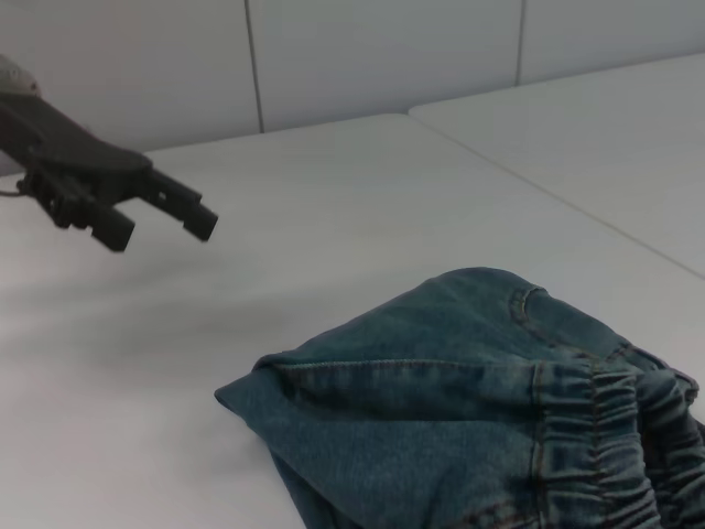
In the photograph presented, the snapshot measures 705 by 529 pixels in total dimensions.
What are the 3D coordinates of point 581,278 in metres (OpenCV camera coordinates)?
(0.164, 0.009, 0.497)

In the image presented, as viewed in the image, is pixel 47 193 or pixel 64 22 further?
pixel 64 22

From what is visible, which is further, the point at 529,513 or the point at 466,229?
the point at 466,229

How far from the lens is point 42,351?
0.455 m

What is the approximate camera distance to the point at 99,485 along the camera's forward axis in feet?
1.148

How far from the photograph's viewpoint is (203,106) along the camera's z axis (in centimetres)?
79.2

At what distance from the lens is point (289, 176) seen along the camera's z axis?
710 millimetres

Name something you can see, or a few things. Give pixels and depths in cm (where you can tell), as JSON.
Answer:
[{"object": "gathered waistband", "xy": [599, 440]}, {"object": "white bench", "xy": [329, 209], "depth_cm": 63.1}, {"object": "folded shorts", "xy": [473, 408]}]

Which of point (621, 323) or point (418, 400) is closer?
point (418, 400)

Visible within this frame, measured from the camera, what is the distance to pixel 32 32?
0.686 m

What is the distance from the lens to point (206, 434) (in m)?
0.376

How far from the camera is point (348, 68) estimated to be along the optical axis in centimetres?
83.8

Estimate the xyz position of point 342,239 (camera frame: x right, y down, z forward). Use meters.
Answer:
(-0.015, -0.023, 0.574)

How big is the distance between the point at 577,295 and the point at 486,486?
0.202 m

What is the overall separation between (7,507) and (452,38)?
2.428ft

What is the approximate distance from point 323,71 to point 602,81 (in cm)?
41.1

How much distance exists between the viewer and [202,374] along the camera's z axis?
42.3 centimetres

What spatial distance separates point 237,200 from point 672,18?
74.6 cm
